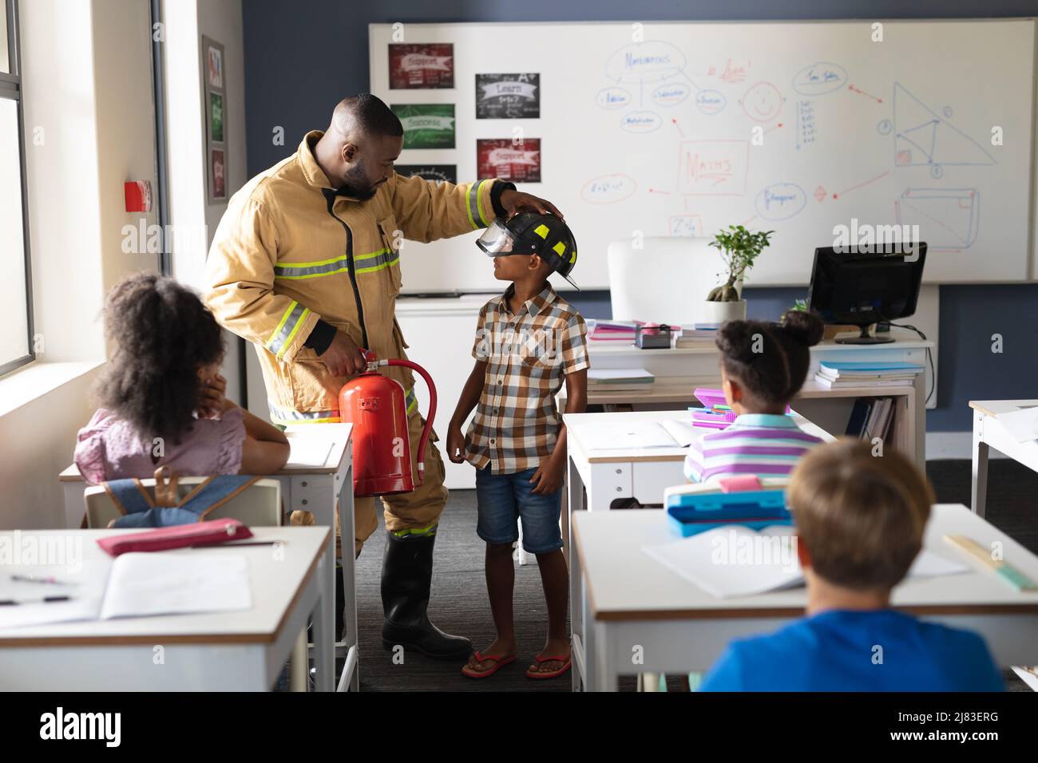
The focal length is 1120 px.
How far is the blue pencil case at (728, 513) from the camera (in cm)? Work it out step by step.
Opposite edges: (667, 515), (787, 505)
Real span ≈ 19.9 cm
Apparent span = √((787 - 667)² + (515 - 505)²) = 120 px
Distance from the camera = focal length · real span / apparent span = 1120 · 19.9 / 120 = 185.7 cm
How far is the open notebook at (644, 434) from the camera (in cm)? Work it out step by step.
Opposite edges: (580, 437), (695, 434)
Real span ≈ 27.9 cm
Apparent span = √((695 - 580)² + (437 - 434)²) = 115 px
Distance from the camera = focal length · real span / apparent span = 1120 · 27.9 / 115 = 271.7 cm
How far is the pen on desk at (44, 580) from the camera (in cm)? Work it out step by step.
Opposite edges: (9, 577), (72, 583)
Real span ≈ 9.5 cm
Apparent span = √((72 - 9)² + (583 - 577)²) = 63 px
Distance from the camera = focal length · real span / apparent span = 1120 · 9.5 / 63 = 168.9 cm
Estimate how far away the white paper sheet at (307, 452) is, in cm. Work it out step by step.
Opposite edges: (289, 445), (333, 445)
Real span ≈ 9.9 cm
Apparent span = 333 - 289 = 44 px
Distance from the camera = focal length · real span / apparent span = 1120 · 9.9 / 44 = 252.0 cm
